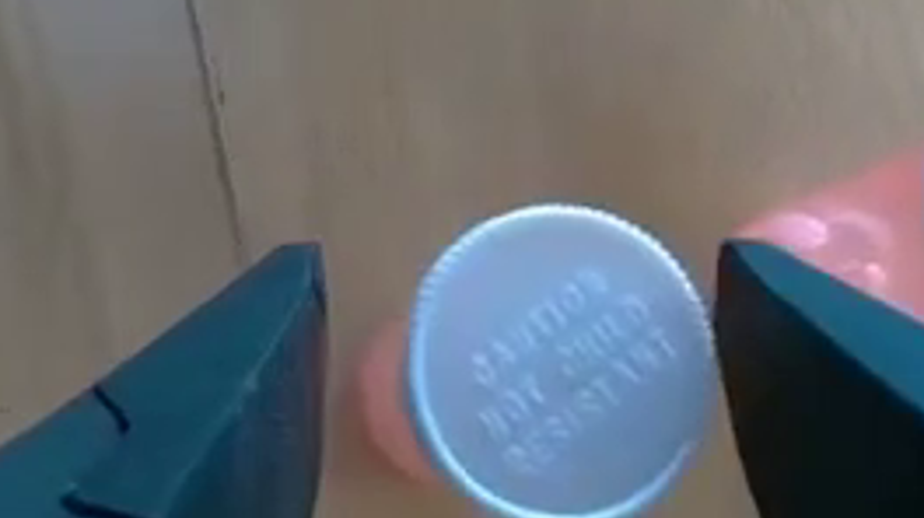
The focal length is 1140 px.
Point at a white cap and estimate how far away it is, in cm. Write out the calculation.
Location: (561, 376)
Opposite edges: (407, 369), (715, 369)
Span in the image = 715 - 407 = 308 px
True span ≈ 2.6 cm
Depth = focal length · true span / span in the image = 1140 · 2.6 / 308 = 9.6 cm
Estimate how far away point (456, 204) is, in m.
0.158
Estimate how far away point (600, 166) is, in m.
0.165
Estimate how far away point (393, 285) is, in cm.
15.3
